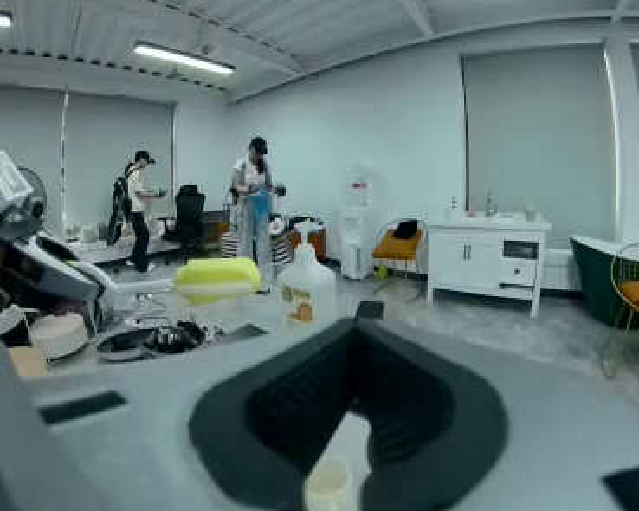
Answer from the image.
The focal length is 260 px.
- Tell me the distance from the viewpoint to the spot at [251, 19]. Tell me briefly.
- Somewhere near 1.95 m.
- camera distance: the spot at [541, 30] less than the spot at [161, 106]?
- Yes.
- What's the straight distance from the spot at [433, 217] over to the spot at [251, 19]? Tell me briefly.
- 2.81 m or so.
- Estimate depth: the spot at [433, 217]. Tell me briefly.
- The camera is 2.53 m from the spot at [433, 217].
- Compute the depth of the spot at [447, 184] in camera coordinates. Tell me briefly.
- It's roughly 2.38 m from the lens.
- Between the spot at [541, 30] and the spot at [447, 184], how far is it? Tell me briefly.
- Estimated: 1.93 m.
